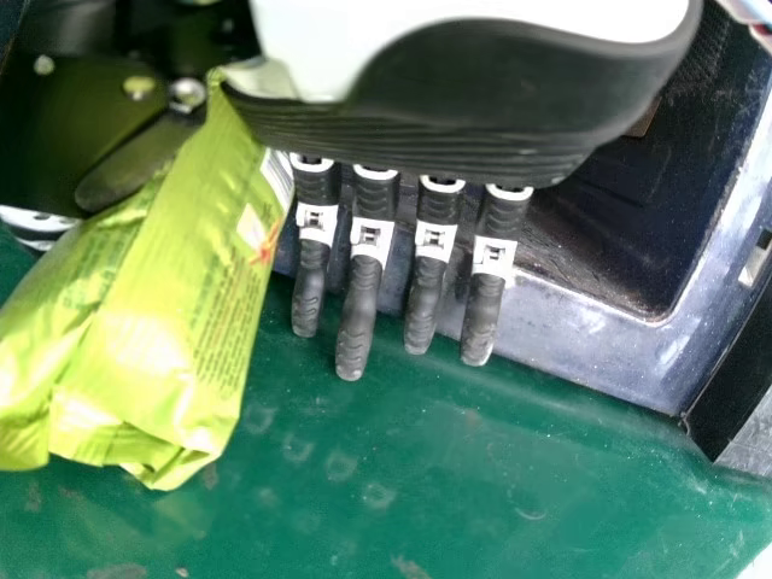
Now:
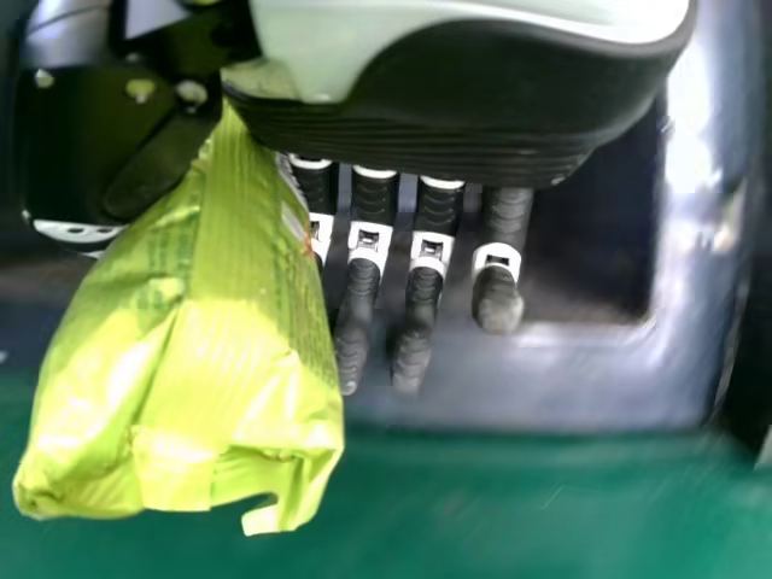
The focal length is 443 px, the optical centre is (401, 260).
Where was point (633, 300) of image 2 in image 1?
[657, 297]
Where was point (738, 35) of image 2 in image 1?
out of view
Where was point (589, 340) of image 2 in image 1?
[613, 314]
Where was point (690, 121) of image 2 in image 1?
[763, 172]
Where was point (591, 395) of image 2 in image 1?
[597, 360]
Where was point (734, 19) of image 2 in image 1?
out of view
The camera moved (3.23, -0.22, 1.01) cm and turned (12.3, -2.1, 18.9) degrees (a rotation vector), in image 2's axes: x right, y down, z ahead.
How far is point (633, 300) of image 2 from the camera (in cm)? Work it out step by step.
Same point in image 1: (657, 297)
Lens distortion: too large to triangulate
Estimated depth ≈ 14.0 cm
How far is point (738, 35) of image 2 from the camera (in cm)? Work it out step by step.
Same point in image 1: out of view, so can't triangulate
Estimated depth ≈ 11.7 cm
